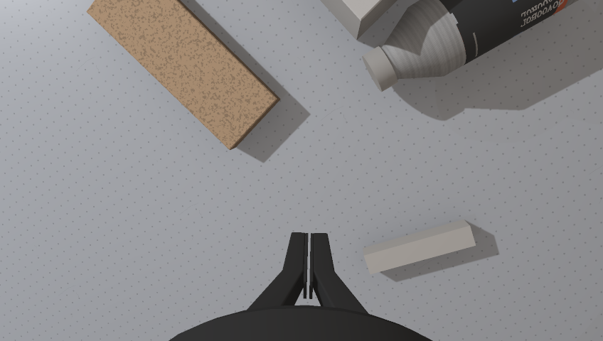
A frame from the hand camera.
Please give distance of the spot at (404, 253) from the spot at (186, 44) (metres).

0.24m

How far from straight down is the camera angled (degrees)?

12 degrees

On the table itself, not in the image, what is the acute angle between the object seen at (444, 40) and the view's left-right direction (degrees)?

30 degrees

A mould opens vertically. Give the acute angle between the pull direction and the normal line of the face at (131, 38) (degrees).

0 degrees

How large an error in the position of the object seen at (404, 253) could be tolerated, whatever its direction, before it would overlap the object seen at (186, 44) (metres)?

0.14m

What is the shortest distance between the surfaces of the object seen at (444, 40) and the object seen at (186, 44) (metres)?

0.07m

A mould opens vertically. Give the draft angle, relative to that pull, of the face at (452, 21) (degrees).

85 degrees

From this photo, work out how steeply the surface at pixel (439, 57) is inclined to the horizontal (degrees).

41 degrees

